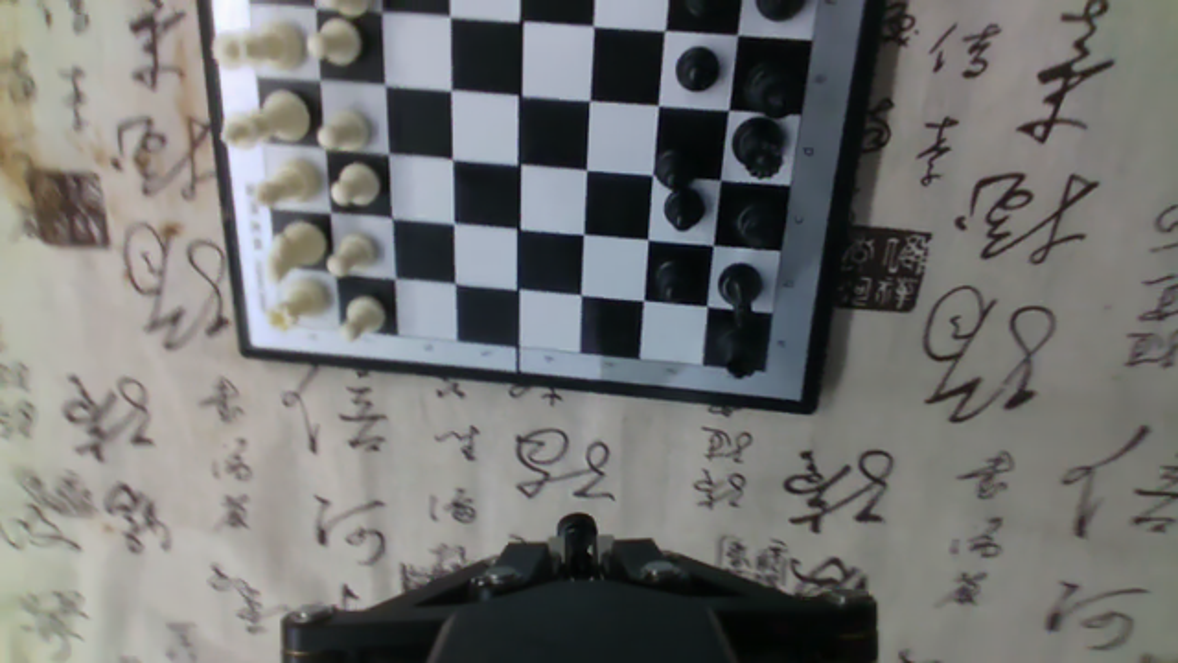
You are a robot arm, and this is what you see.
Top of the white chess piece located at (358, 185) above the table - 3 cm.
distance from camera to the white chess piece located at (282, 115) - 27 cm.
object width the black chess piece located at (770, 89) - 2 cm.
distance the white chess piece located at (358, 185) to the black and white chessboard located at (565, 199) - 7 cm.
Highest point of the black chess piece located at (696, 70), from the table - 2 cm.
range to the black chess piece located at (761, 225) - 26 cm.
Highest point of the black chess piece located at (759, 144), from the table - 5 cm.
